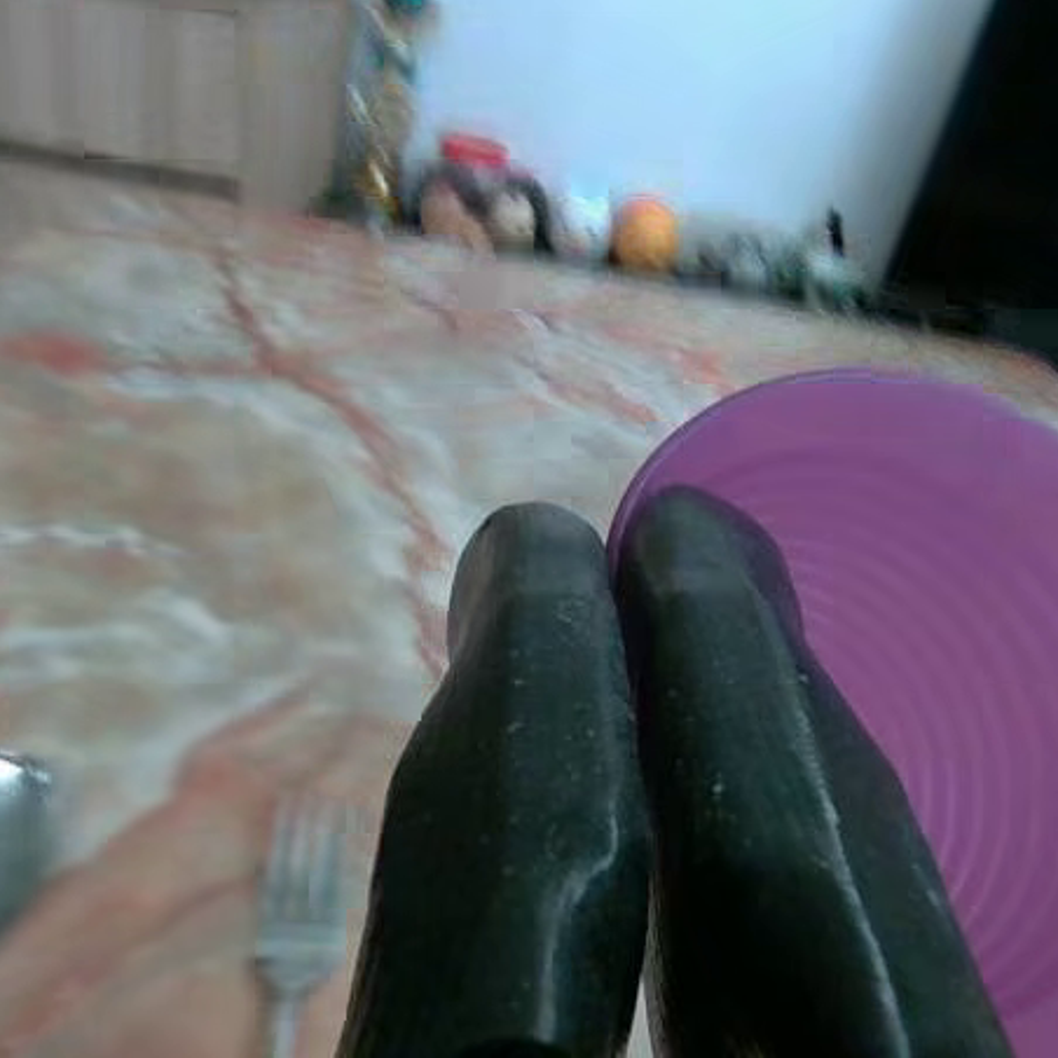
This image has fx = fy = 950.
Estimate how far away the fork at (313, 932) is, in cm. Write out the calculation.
True size ≈ 2.4 cm
Endpoints: (258, 927), (344, 935)
Size in the image = √((344 − 258)² + (935 − 927)²) = 86 px
Depth = focal length × true size / size in the image = 950 × 2.4 / 86 = 26.5 cm
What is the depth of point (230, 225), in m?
0.783
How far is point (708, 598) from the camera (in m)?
0.078
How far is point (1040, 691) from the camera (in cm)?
12.2
